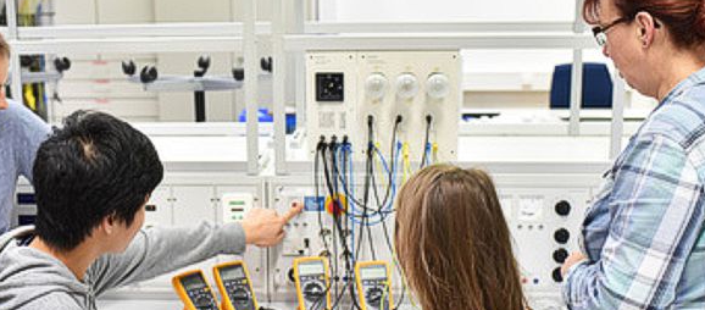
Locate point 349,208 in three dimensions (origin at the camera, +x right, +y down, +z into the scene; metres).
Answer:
(-0.01, 0.13, 2.07)

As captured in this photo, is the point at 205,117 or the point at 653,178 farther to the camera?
the point at 205,117

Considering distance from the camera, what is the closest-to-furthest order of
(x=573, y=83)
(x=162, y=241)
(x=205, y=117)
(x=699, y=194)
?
(x=699, y=194) → (x=162, y=241) → (x=573, y=83) → (x=205, y=117)

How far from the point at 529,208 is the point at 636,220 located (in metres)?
0.82

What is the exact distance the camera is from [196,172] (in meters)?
2.08

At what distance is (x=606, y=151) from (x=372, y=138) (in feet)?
2.41

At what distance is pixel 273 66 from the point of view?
6.59 ft

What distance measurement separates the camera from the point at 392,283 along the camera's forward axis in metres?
2.05

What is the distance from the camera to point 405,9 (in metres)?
5.45

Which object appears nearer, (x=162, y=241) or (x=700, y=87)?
(x=700, y=87)

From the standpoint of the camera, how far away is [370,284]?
1995 mm

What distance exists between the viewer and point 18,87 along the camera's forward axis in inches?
93.5

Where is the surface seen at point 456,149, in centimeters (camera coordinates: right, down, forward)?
(26, -1, 206)

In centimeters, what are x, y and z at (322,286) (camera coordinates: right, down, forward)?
(-7, 32, 202)

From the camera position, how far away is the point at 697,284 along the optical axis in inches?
51.9

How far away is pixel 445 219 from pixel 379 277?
32.7 inches

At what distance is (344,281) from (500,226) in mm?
921

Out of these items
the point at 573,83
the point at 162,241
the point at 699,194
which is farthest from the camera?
the point at 573,83

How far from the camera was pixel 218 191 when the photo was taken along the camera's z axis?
2.08 meters

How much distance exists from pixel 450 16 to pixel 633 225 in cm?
433

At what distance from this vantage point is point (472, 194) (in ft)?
3.98

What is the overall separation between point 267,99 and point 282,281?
8.23 ft
